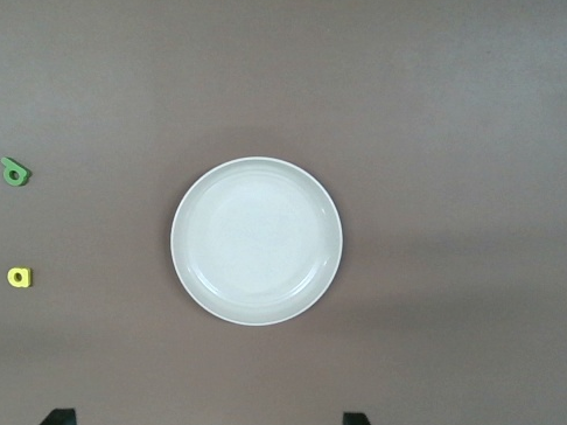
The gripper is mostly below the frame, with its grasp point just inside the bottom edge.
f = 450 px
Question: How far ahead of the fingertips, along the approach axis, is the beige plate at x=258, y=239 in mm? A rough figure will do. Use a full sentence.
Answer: The along-axis distance from the fingertips to the beige plate works out to 386mm.

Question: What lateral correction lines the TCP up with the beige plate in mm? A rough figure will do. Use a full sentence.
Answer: In the left-right direction, the beige plate is displaced from the claw by 33mm right.

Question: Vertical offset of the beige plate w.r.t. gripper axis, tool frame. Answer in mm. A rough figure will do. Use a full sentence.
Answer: The TCP, moving up or down in the tool frame to center on the beige plate, needs to go 36mm up.

